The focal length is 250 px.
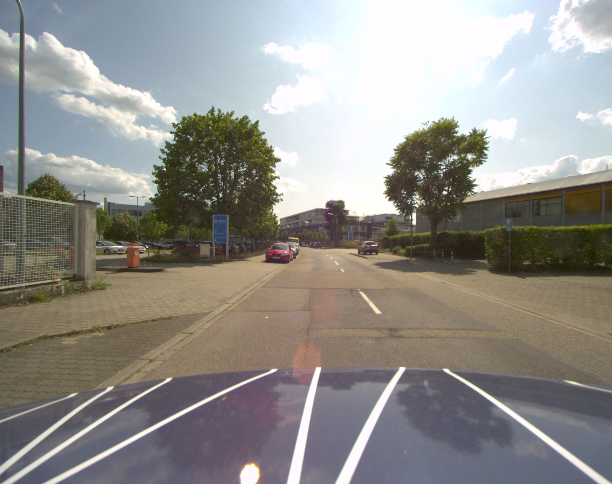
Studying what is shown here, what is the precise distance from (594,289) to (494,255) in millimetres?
3943

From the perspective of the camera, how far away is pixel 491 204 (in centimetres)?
3097

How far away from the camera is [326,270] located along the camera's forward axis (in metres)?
16.0

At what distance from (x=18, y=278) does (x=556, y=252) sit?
19806 millimetres

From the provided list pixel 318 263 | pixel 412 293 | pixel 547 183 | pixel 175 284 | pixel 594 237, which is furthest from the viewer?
pixel 547 183

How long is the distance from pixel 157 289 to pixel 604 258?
19398 mm

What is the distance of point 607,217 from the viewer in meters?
21.6

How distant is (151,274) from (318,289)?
717 centimetres

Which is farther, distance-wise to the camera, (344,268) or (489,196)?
(489,196)

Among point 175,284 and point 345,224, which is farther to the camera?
point 345,224

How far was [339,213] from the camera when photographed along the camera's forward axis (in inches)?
2617

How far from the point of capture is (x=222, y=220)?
17.7 m

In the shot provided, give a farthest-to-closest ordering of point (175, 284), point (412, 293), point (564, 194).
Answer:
point (564, 194), point (175, 284), point (412, 293)

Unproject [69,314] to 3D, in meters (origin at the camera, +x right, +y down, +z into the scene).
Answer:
(-4.96, 1.52, 5.52)

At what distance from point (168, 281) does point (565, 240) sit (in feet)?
59.5

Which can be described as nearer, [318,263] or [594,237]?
[594,237]

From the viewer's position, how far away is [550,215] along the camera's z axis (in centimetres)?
2573

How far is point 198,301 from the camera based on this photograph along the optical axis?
7.01 m

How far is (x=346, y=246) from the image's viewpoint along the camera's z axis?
2469 inches

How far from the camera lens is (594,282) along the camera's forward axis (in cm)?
990

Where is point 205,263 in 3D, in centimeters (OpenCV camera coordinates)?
(-654, 143, 1675)

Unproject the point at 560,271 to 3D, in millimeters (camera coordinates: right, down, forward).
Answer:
(12386, 1450, 11402)

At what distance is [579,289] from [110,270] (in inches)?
747
